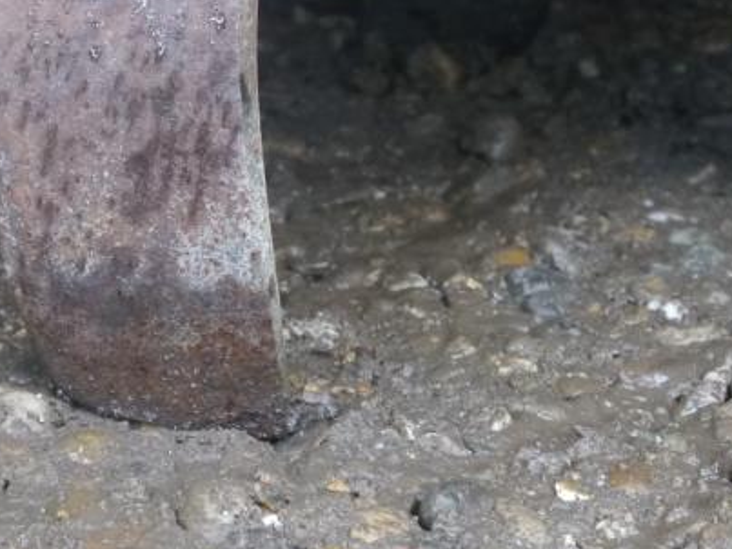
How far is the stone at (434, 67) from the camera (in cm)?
76.2
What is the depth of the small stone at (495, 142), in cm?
78.9
